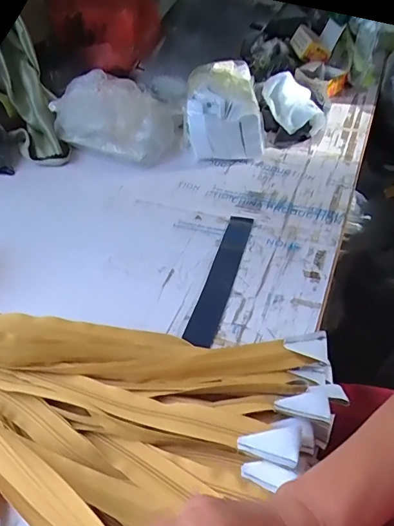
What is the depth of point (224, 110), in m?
0.738
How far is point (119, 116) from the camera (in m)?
0.743
